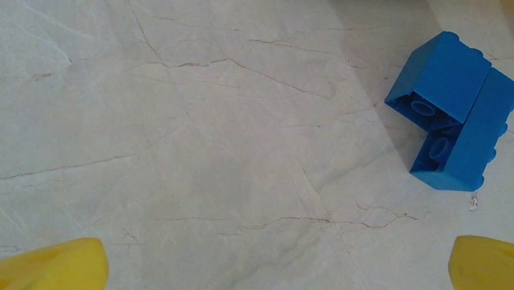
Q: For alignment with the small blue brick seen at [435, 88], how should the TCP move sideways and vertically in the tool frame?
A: Right by 8.0 cm; up by 1.4 cm
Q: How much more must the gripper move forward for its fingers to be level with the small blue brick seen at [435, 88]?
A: Around 9.4 cm
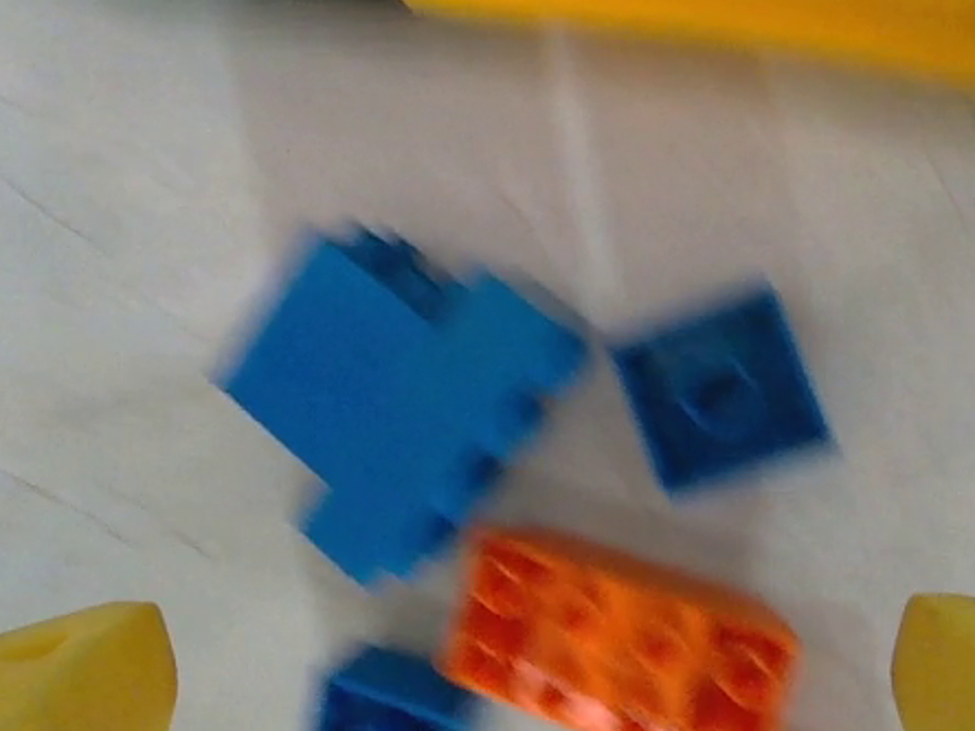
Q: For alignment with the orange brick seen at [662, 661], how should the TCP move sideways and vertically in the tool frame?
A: Right by 2.5 cm; down by 5.5 cm
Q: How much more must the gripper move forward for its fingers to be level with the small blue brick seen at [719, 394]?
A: Around 6.7 cm
